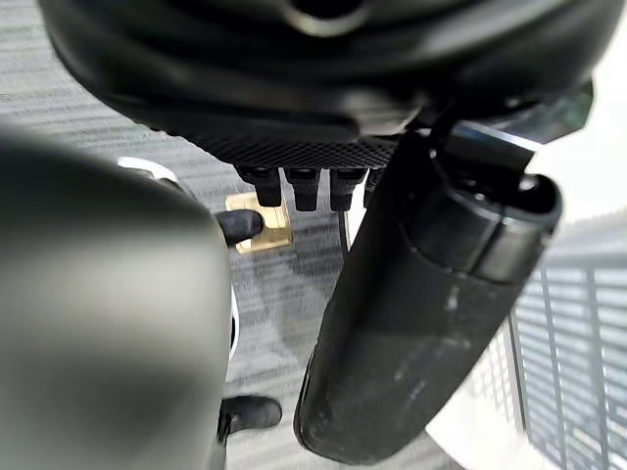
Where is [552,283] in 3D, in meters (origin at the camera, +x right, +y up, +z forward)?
(0.180, -0.029, 0.240)

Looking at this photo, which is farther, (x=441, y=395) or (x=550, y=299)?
(x=550, y=299)

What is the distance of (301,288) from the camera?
2.187 ft

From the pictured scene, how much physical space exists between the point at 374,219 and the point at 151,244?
0.199 ft

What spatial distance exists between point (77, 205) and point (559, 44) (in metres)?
0.098

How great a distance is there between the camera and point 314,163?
9.1cm

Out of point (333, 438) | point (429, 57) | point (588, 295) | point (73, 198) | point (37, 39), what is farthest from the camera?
point (37, 39)

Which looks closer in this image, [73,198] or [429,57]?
[429,57]

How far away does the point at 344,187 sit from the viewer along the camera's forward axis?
0.142 m

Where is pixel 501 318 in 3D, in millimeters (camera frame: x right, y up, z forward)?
(36, -15, 62)

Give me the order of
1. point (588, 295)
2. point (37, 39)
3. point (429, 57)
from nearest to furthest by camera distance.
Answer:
point (429, 57)
point (588, 295)
point (37, 39)

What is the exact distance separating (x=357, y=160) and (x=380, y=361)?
5.5cm

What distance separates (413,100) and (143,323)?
6.7 cm

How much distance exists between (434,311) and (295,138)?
49 millimetres

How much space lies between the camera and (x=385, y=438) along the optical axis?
0.280ft

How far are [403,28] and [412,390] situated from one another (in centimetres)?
7.4

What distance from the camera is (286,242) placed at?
2.130 feet

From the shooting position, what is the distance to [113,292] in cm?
7.1

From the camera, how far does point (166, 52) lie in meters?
0.049

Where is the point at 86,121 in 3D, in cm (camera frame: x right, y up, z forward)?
(-47.0, 24.4, 57.4)

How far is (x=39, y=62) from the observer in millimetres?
554

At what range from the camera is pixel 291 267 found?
659 millimetres

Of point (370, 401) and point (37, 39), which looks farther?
point (37, 39)
